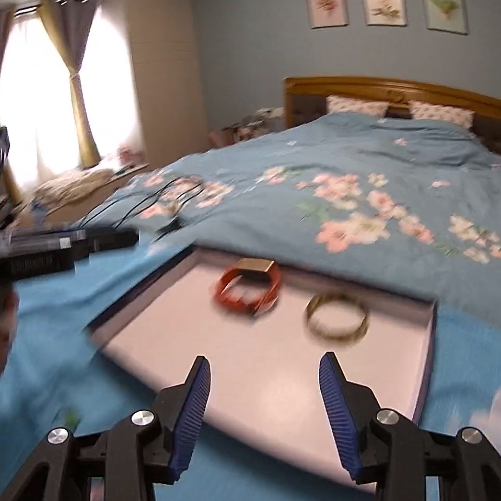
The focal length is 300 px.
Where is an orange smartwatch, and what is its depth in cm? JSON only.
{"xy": [252, 268], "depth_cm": 32.7}
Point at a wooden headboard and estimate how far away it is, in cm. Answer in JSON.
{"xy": [316, 89], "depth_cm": 186.3}
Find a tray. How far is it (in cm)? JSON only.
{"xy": [265, 401], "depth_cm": 22.1}
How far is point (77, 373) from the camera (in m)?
0.250
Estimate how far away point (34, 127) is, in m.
1.540
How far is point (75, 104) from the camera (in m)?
1.715
